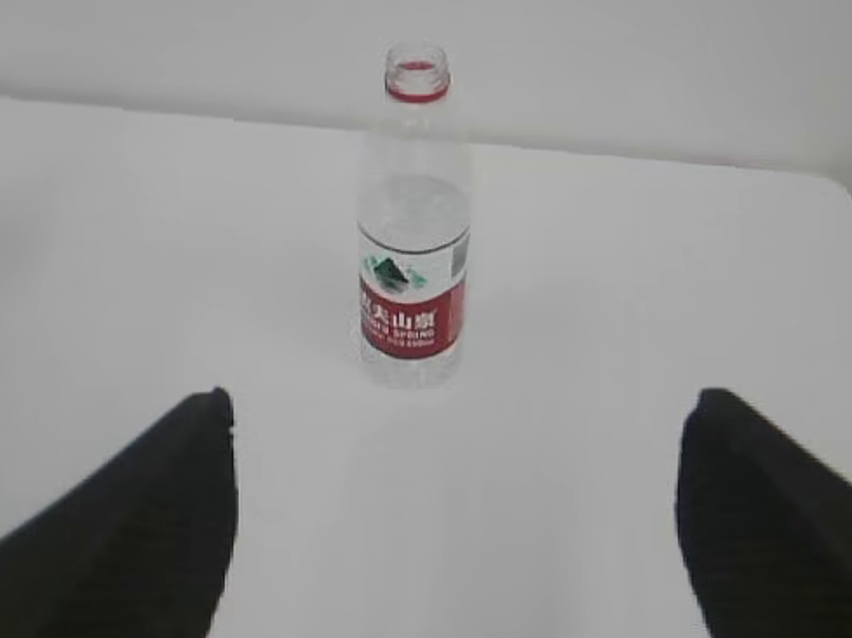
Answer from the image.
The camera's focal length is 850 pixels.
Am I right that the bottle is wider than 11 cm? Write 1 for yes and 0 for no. 0
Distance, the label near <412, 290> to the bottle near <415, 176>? 6.7 cm
